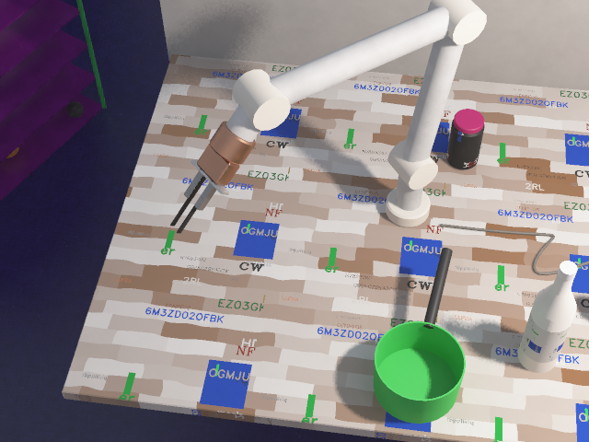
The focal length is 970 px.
When the bottle at x=548, y=322 and the jar at x=465, y=139 are compared by distance to the camera, the closer is the bottle.
When the pot at x=420, y=363 and the spot at pixel x=463, y=85 are compared by distance to the camera, the closer is the pot at x=420, y=363.
When the spot at pixel x=31, y=186 and the spot at pixel x=386, y=345 are compared by distance to the camera, the closer is the spot at pixel x=386, y=345.
When the spot at pixel x=245, y=151 and the spot at pixel x=403, y=276 are compared by distance to the camera, the closer is the spot at pixel x=245, y=151.
From the lens, the spot at pixel x=462, y=9 is about 5.6 ft away.
The direct distance between the jar at x=465, y=139 and the bottle at x=548, y=322 works out to 1.8 ft.
